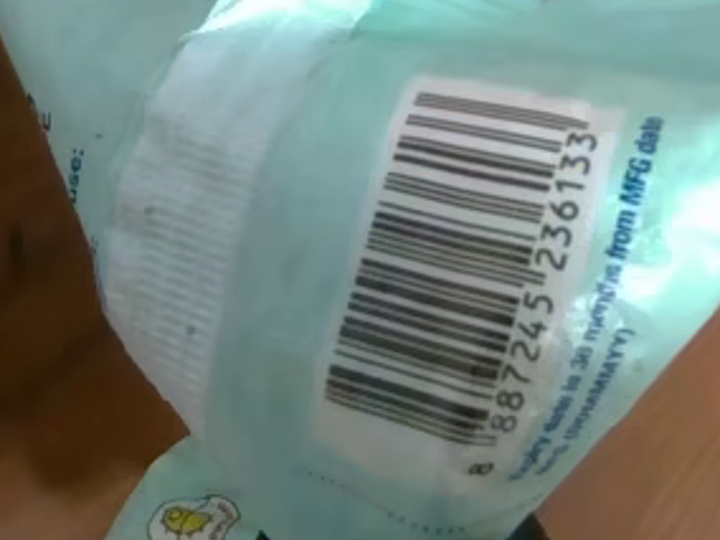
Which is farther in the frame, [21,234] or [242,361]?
[21,234]

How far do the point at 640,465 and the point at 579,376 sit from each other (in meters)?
0.182

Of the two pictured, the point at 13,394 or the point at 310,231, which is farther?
the point at 13,394

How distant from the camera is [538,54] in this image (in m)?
0.070

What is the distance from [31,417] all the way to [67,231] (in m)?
0.035

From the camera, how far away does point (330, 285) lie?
68 millimetres

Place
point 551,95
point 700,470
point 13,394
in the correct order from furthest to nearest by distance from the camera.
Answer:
point 700,470 > point 13,394 > point 551,95

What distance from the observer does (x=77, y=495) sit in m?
0.154

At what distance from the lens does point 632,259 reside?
6.4cm

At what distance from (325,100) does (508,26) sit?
19mm

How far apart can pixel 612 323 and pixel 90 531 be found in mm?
121

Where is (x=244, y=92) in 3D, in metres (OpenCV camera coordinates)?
(-0.010, -0.016, 0.072)

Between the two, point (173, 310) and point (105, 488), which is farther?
point (105, 488)

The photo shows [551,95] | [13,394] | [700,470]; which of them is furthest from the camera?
[700,470]

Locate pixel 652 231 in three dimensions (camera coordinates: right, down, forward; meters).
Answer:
(0.023, -0.003, 0.064)

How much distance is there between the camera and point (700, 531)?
0.240 meters

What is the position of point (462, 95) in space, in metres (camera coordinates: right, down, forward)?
(0.008, -0.014, 0.066)

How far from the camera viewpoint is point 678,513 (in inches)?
9.27

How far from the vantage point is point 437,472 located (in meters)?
0.067

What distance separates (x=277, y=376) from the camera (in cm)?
7.1

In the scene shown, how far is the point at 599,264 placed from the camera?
2.49 inches
